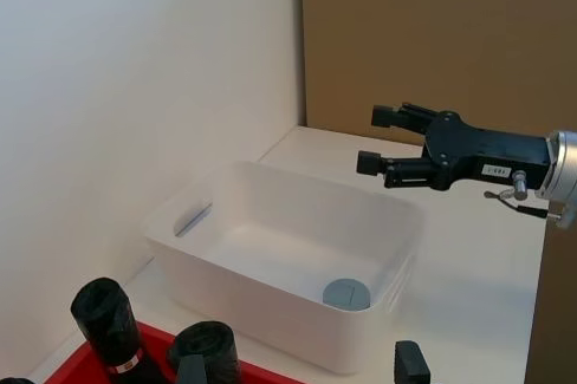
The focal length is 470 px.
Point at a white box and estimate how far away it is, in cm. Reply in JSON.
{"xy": [251, 243], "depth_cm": 68.4}
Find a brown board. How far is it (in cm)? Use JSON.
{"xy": [464, 25], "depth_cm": 76.2}
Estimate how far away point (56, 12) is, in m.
0.461
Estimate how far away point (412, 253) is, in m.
0.494
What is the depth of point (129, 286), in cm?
63.7
